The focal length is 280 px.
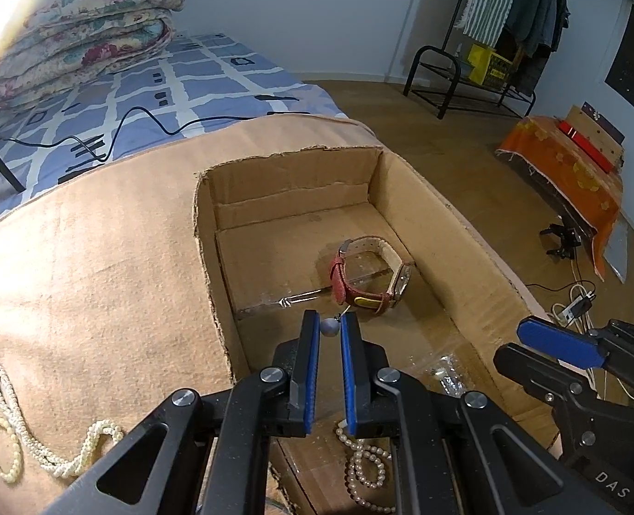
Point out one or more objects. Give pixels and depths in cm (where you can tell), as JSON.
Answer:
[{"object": "small pearl earring", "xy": [330, 327], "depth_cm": 12.3}, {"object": "open cardboard box", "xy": [374, 178], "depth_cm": 26.0}, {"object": "clothes rack", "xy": [503, 35]}, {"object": "red-brown strap", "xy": [369, 277], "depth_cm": 22.0}, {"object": "pearl necklace", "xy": [367, 469]}, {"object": "blue patterned sheet", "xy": [152, 81], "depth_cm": 48.0}]

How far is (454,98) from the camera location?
1.709 m

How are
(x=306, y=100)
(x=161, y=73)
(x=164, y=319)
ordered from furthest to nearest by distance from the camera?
(x=161, y=73)
(x=306, y=100)
(x=164, y=319)

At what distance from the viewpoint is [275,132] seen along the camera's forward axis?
333 millimetres

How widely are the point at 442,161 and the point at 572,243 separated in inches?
25.37

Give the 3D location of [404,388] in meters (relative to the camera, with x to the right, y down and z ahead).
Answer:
(0.025, 0.038, 0.073)

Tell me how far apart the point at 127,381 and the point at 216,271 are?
0.102 m

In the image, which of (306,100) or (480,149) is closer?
(306,100)

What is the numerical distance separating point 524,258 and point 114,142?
1.103m

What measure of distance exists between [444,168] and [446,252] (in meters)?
0.984

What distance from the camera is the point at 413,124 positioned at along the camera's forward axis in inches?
48.87

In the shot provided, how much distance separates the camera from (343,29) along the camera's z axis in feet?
4.040

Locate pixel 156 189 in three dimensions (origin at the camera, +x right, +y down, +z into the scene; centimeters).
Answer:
(-16.3, -6.7, 24.9)

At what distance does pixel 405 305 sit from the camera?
21.0 cm

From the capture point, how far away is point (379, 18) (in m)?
1.232

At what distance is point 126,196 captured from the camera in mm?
237

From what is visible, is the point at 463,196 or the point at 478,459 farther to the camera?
the point at 463,196

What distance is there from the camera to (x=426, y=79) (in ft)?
5.634
